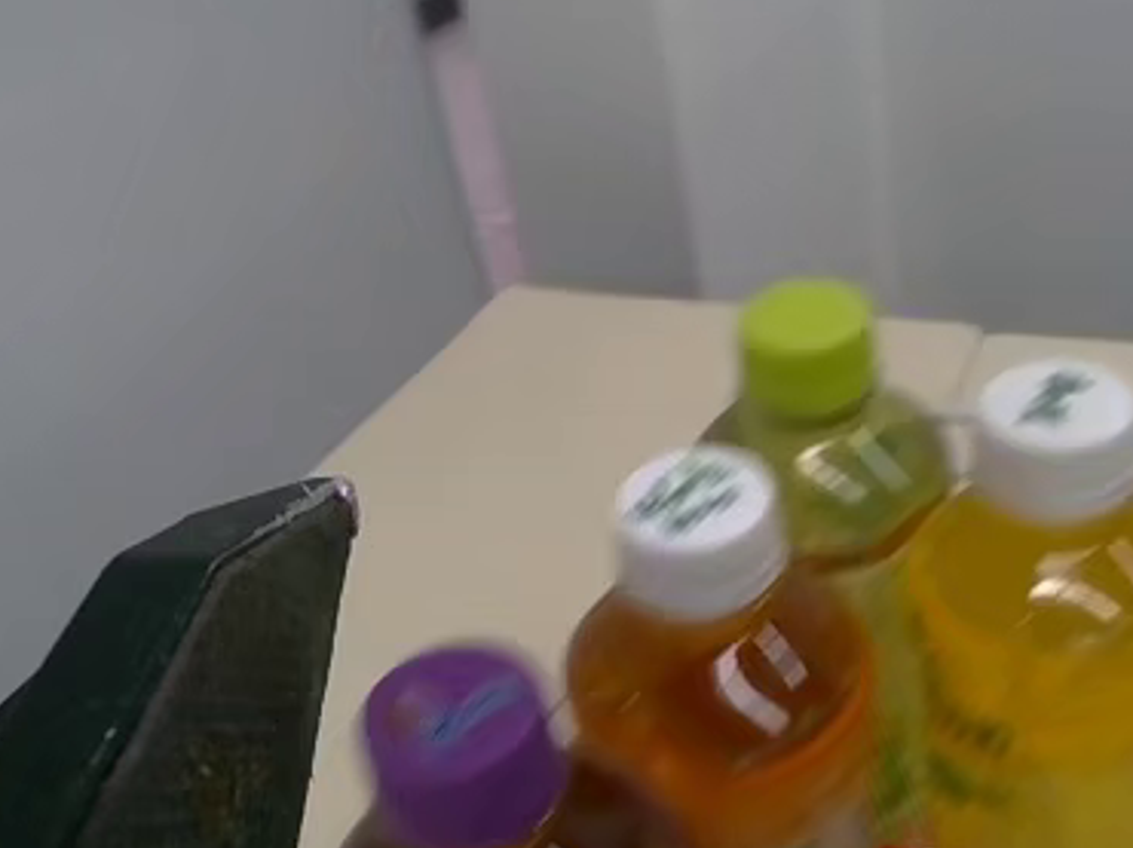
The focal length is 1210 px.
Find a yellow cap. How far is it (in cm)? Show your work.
Pixel: (803, 329)
Endpoints: (742, 348), (874, 348)
Apparent span = 874 - 742 = 132 px
Actual span ≈ 2.8 cm
Depth = focal length × actual span / apparent span = 1210 × 2.8 / 132 = 25.7 cm
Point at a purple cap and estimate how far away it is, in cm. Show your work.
Pixel: (470, 766)
Endpoints: (374, 770), (547, 730)
Apparent span = √((547 - 374)² + (770 - 730)²) = 178 px
Actual span ≈ 2.6 cm
Depth = focal length × actual span / apparent span = 1210 × 2.6 / 178 = 17.7 cm
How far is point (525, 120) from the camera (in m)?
1.03
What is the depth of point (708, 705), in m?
0.22
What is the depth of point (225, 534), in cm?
8.0
